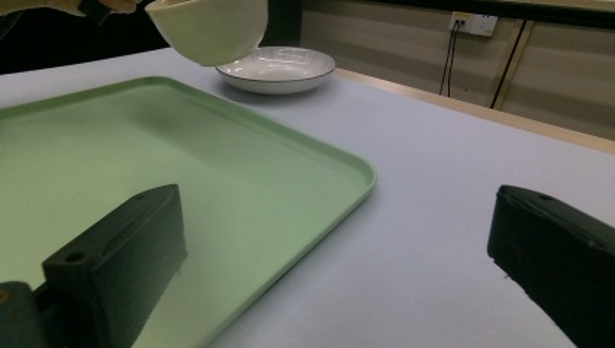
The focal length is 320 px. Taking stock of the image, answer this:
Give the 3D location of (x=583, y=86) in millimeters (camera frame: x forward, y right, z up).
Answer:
(1147, 1014, 320)

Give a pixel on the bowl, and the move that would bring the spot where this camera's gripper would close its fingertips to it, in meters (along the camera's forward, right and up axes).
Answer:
[211, 29], offset (0.168, -0.095, 0.135)

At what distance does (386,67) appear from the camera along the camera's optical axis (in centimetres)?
157.3

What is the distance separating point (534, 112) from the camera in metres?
1.28

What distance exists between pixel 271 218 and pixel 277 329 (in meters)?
0.08

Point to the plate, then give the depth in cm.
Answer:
[277, 68], 51.5 cm

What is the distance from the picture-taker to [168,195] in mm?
79

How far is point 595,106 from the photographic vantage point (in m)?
1.14

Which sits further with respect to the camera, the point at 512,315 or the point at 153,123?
the point at 153,123

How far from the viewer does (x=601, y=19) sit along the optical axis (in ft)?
2.67

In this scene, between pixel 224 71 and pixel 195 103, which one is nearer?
pixel 195 103

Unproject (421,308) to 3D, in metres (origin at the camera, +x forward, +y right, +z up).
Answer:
(0.180, 0.065, -0.077)

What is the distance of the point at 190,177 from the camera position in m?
0.27

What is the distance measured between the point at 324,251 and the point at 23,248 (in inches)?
7.72

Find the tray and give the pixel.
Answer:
[93, 166]

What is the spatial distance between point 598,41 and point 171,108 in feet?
4.65

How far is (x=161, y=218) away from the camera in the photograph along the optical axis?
0.245 feet

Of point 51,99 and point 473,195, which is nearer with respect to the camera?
point 473,195

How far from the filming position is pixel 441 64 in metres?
1.41

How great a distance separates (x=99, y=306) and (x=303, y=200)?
0.646 ft
